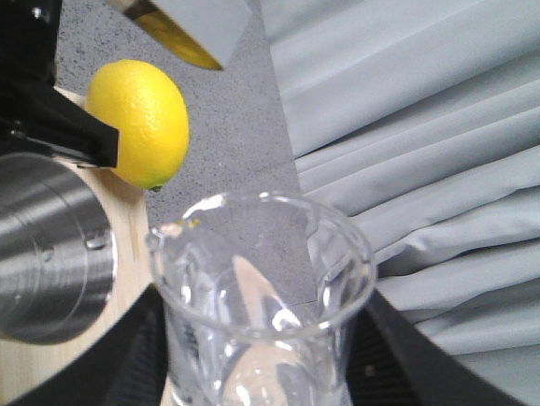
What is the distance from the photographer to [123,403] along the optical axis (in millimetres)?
77

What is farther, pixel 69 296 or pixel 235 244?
pixel 235 244

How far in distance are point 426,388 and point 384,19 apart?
0.656 metres

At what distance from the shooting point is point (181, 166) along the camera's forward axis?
1.381 feet

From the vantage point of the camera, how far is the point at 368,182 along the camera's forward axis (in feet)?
1.937

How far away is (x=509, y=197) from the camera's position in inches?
19.90

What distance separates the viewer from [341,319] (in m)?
0.106

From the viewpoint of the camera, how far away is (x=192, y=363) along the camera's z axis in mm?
117

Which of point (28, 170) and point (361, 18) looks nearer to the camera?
point (28, 170)

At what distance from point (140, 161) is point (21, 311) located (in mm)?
172

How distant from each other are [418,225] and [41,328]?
0.489 meters

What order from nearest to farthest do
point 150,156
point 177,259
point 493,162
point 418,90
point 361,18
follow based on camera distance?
point 177,259 < point 150,156 < point 493,162 < point 418,90 < point 361,18

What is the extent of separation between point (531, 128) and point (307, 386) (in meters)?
0.482

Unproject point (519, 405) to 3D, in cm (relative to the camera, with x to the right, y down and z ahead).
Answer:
(3.6, 2.9, 6.8)

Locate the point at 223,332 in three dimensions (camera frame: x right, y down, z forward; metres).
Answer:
(-0.011, 0.030, 0.108)

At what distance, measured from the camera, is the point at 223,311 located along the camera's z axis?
156mm

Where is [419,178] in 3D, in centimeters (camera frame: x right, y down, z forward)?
(18.6, -3.1, 57.1)

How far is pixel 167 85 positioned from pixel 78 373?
0.247m

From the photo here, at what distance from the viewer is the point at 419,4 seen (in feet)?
2.061

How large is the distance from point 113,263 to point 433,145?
49.1 centimetres

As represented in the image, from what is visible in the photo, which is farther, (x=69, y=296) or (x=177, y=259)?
(x=177, y=259)

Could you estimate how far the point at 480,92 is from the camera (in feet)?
1.877

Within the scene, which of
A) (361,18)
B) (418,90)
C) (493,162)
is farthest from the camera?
(361,18)
